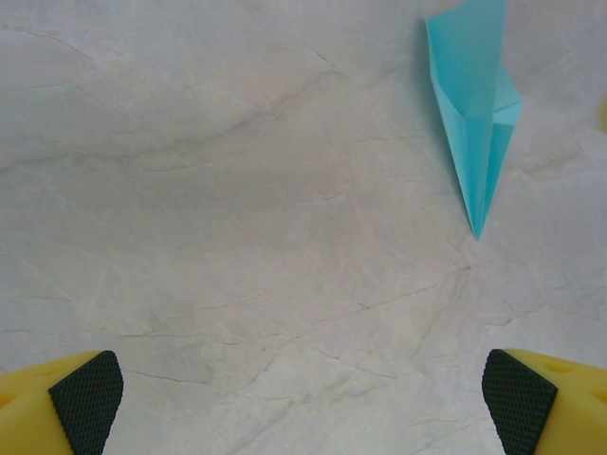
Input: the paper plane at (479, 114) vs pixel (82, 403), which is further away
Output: The paper plane at (479, 114), it's more distant.
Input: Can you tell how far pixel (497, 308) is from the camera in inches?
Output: About 11.5 in from the camera.
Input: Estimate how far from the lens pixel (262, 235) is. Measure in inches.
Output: Depth: 9.5 in.
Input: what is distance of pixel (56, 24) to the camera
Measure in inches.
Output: Depth: 9.0 in.
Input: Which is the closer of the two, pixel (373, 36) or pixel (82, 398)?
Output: Pixel (82, 398) is closer to the camera.
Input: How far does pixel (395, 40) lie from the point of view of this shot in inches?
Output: It's 12.6 in away.
